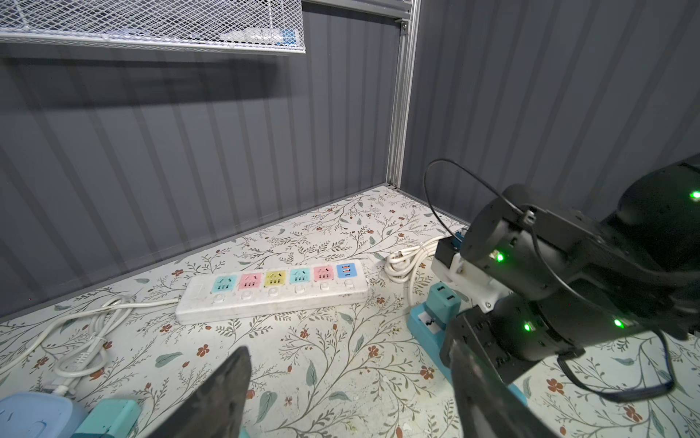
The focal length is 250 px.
Check whether the plug seen at (443, 299) lies right of the TCP. Reply YES or NO.

YES.

Could you work out how far sideways the hand needs to shift to line up with the strip seen at (272, 292)? (Unit: centimeters) Round it. Don't use digits.

Left twelve centimetres.

How much distance separates the camera from the strip seen at (272, 292)? (Unit: centimeters) Round it. Don't use digits.

Forty centimetres.

